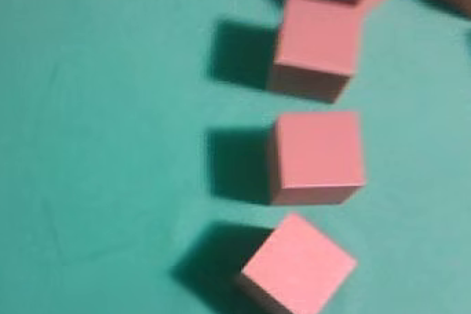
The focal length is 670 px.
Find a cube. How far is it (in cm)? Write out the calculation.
Position in the image: (294, 274)
Opposite edges: (266, 308), (325, 235)
Apparent span = √((325 − 266)² + (308 − 235)²) = 94 px
Physical span ≈ 3.5 cm
Distance from the camera = focal length × physical span ÷ apparent span = 670 × 3.5 ÷ 94 = 24.9 cm
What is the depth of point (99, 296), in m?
0.268
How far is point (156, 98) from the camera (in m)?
0.290
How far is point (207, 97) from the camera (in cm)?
29.0
